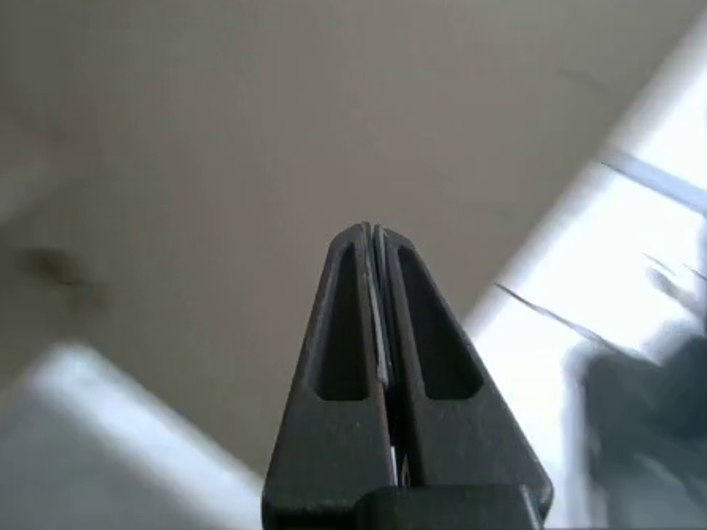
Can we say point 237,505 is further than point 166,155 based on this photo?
Yes

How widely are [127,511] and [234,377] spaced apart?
0.711 ft

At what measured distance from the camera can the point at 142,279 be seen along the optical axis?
1.915ft

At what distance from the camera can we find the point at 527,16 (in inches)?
14.75

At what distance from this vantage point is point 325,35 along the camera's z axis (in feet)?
1.320

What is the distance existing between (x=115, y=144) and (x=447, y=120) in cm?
31.4

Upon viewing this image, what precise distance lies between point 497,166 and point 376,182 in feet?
0.351

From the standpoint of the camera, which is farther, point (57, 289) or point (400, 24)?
point (57, 289)

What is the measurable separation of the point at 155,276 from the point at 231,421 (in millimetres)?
260

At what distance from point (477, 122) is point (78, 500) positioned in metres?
0.632

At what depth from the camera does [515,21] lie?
377 millimetres

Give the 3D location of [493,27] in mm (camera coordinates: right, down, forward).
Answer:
(102, -175, 382)

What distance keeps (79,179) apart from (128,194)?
0.183ft

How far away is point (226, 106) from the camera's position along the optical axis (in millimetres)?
447

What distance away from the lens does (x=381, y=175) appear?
471 mm

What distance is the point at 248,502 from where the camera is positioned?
2.424 feet

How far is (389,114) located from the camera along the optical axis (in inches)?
17.11

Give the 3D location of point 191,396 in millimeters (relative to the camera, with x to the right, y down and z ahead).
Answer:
(-226, 183, 707)

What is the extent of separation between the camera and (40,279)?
639 mm

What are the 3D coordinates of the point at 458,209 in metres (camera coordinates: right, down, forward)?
(0.096, -0.052, 0.478)

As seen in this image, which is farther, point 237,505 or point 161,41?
point 237,505
